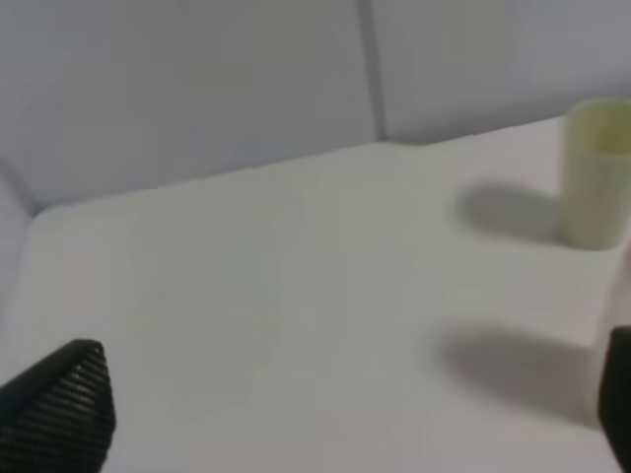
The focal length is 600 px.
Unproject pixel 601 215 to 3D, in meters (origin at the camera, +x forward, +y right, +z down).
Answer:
(0.441, 0.210, -0.013)

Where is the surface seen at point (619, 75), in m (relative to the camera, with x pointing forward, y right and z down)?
(0.593, 0.299, -0.155)

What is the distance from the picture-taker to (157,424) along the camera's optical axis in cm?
41.0

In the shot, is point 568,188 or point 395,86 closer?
point 568,188

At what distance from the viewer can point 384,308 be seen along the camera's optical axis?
456 millimetres

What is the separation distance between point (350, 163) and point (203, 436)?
0.310m

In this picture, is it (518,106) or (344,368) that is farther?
(518,106)

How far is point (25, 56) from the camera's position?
1.680 ft

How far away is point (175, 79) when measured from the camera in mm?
541

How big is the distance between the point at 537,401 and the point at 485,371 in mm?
37

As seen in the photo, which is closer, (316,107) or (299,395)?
(299,395)

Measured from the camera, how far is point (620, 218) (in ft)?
1.447

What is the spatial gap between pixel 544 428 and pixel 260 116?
366 millimetres

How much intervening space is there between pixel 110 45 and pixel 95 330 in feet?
0.784

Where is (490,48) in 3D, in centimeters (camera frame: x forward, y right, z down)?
(55.9, 16.3, -17.1)

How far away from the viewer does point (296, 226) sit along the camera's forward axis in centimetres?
54.7

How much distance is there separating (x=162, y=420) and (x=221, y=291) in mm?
120

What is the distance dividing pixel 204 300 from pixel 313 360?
11.5 centimetres

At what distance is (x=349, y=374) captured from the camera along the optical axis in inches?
16.38

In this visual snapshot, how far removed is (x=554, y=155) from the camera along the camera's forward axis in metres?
0.563

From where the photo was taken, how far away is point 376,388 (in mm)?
405
